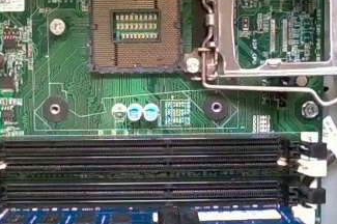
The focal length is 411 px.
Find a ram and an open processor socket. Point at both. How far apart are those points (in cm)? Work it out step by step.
Ram: pixel (88, 220), depth ~ 17.0 cm
Open processor socket: pixel (132, 27), depth ~ 18.8 cm
Gap across the image ~ 8.5 cm
Depth gap = 18.8 - 17.0 = 1.8 cm
Straight-line distance = sqrt(gap across the image**2 + depth gap**2) = sqrt(8.5**2 + 1.8**2) = 8.7 cm
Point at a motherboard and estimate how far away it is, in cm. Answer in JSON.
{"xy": [35, 70], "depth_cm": 19.1}
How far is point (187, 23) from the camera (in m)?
0.188
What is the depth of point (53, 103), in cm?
19.1
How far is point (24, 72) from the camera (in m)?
0.191
